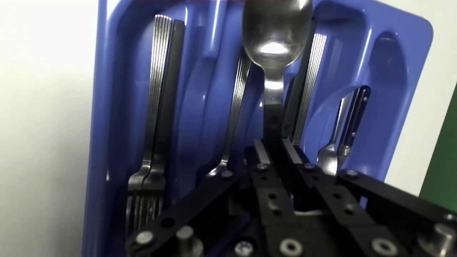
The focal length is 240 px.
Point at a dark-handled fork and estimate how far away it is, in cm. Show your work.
Location: (343, 148)
Opposite edges: (337, 165), (365, 85)
Size in the image = √((365 − 337)² + (165 − 85)²) = 85 px
Real size ≈ 9.2 cm
Distance from the camera = focal length × real size ÷ size in the image = 240 × 9.2 ÷ 85 = 26.0 cm
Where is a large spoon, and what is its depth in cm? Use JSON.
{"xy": [276, 19], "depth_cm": 15.1}
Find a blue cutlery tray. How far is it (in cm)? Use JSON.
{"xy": [381, 36], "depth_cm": 21.7}
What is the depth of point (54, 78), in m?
0.185
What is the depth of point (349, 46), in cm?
21.7
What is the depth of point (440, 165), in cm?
34.1
